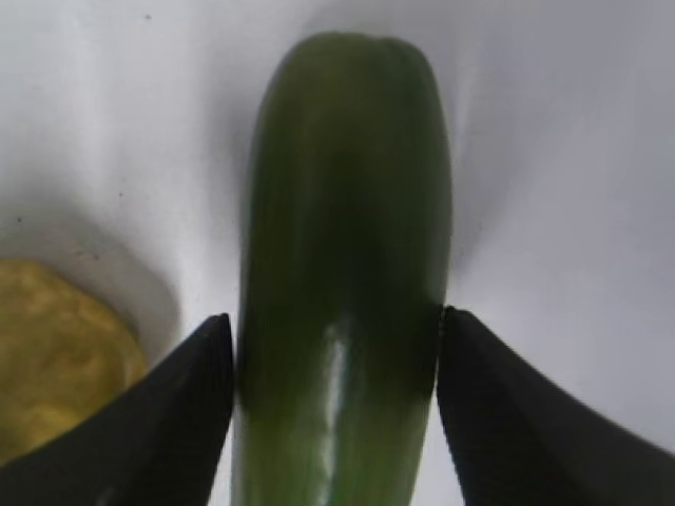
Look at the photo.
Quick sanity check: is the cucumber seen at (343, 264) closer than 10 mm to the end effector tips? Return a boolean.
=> False
